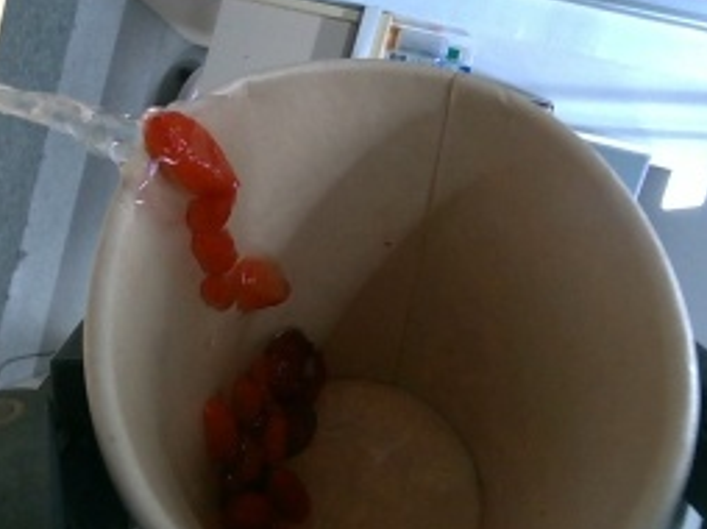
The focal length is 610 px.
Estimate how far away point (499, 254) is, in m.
0.11
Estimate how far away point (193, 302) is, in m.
0.10
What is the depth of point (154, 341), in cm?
8.7
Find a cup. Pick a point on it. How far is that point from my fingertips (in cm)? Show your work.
Where the fingertips would meet: at (352, 291), depth ≈ 11.2 cm
Cup: at (524, 268), depth ≈ 10.2 cm
Forward = object depth - fingertip depth = 10.2 - 11.2 = -1.0 cm
Right of the fingertips ≈ 2.8 cm
Down from the fingertips ≈ -0.4 cm
Total distance = sqrt(forward^2 + right^2 + down^2) = sqrt((-1.0)^2 + 2.8^2 + (-0.4)^2) = 3.0 cm
